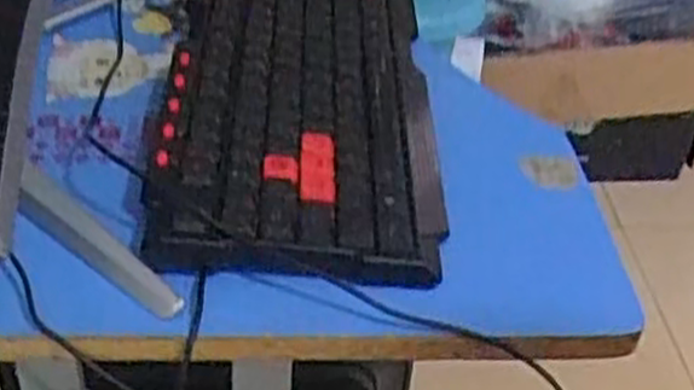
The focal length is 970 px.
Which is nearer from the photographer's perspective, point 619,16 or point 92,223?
point 92,223

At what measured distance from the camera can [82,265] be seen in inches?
18.46

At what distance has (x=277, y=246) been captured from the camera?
46.1 centimetres

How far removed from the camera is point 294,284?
462mm

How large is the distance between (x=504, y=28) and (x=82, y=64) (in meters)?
0.935

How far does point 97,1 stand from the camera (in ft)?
2.260

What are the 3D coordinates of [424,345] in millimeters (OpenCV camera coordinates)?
(36, 70, 448)

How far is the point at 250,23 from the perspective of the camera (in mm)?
615

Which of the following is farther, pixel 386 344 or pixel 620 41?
pixel 620 41

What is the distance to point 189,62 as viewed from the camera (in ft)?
1.875

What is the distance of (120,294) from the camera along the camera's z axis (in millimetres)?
456

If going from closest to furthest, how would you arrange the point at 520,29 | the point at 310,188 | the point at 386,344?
1. the point at 386,344
2. the point at 310,188
3. the point at 520,29

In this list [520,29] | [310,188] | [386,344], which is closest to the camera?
[386,344]

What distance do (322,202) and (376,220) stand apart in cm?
3.1

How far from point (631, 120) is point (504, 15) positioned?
0.957 feet

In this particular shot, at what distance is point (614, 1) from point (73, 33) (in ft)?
3.336

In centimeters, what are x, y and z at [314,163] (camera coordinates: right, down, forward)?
(-1.7, -1.6, 50.9)

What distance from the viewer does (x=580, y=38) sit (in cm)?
149.2

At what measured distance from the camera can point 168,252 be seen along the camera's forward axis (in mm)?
459

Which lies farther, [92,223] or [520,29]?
[520,29]

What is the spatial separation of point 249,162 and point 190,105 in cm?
6.6

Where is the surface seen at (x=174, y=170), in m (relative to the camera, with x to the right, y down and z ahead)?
(-0.088, -0.012, 0.490)

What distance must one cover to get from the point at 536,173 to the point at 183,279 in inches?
8.55
